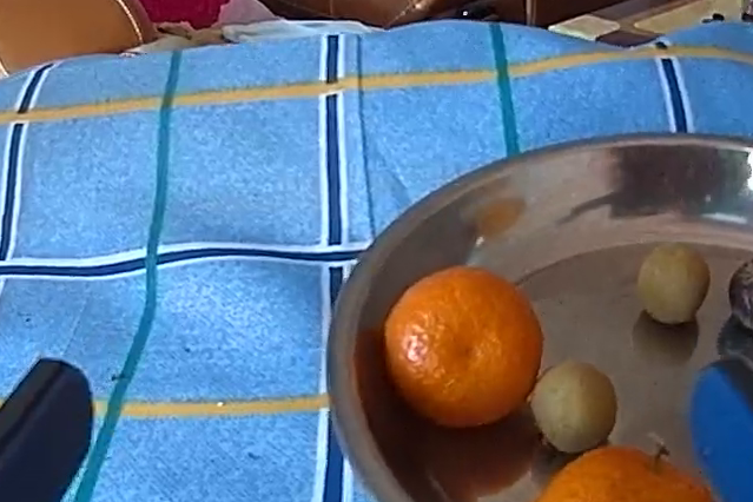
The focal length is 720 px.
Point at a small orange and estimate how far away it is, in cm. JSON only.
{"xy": [464, 336], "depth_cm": 19.8}
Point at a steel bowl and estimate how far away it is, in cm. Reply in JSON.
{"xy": [569, 219], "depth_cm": 28.5}
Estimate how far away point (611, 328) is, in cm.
24.6
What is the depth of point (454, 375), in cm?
19.7
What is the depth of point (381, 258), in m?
0.239
